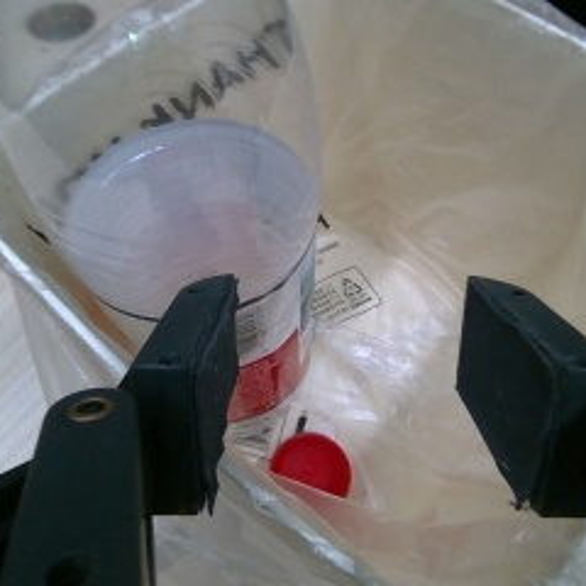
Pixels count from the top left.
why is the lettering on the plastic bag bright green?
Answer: It isn't green, the lettering on the bag is dark, close to black.
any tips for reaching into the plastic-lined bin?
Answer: Go in slowly from above and keep the jaws clear of the loose liner so they don't snag or tear it.
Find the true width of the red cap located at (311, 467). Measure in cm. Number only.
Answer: 2.0
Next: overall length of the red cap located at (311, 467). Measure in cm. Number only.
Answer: 3.0
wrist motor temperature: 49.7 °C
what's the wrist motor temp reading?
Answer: 49.7 °C
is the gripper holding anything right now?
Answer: No, the jaws are open with nothing between them.
